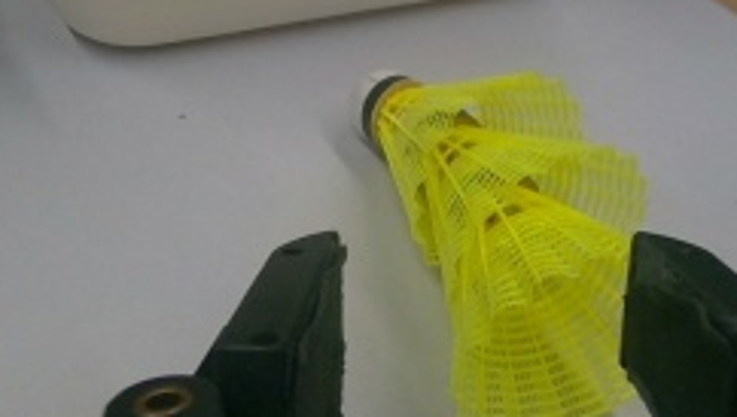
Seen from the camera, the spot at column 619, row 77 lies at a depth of 29.3 centimetres.
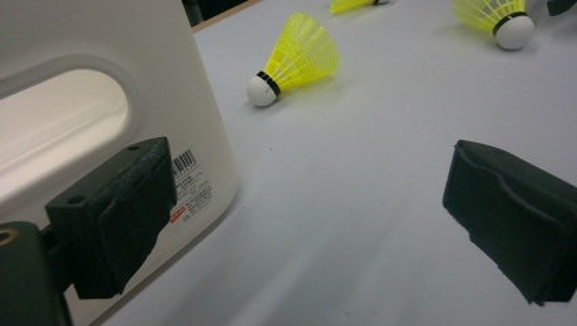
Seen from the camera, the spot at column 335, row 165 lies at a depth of 19.9 centimetres.
